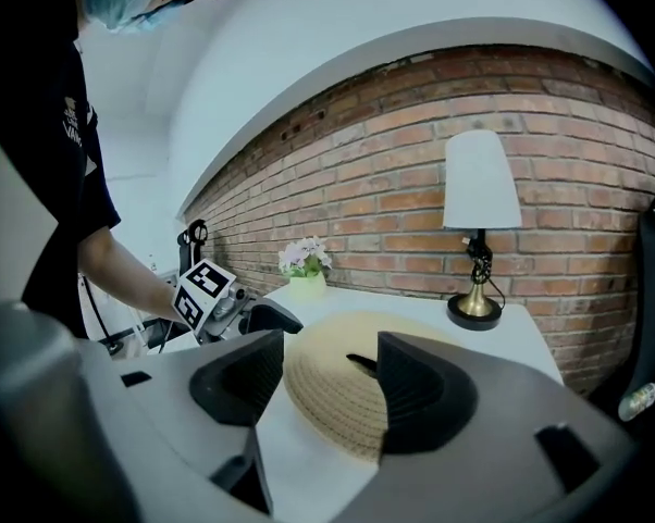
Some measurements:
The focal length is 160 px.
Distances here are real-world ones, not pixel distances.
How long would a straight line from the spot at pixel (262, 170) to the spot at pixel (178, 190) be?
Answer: About 52.8 inches
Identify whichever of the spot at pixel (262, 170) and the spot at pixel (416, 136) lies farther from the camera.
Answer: The spot at pixel (262, 170)
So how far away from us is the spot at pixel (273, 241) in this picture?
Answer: About 30.8 inches
